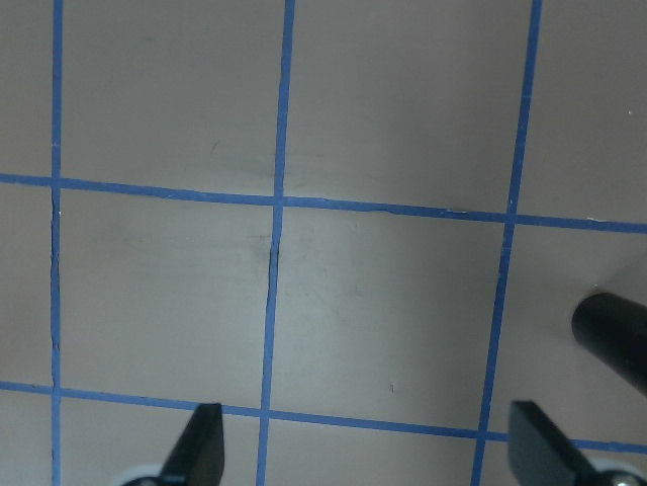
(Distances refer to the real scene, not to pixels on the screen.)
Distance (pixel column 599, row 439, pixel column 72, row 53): 27.3 inches
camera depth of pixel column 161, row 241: 19.8 inches
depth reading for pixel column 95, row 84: 19.1 inches
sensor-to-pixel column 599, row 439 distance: 19.9 inches
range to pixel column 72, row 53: 19.0 inches
